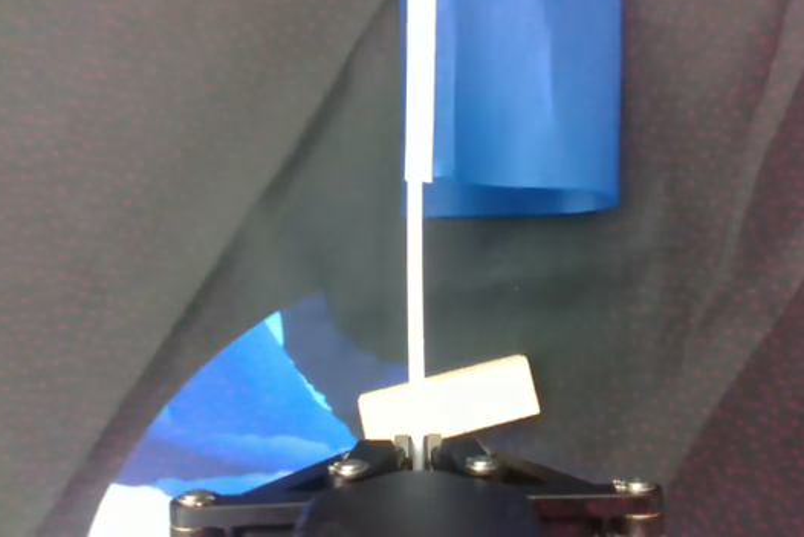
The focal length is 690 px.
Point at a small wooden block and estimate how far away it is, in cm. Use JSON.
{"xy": [474, 398], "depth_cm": 29.7}
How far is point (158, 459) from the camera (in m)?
0.301
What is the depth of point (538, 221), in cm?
31.3
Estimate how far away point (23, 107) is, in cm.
30.3
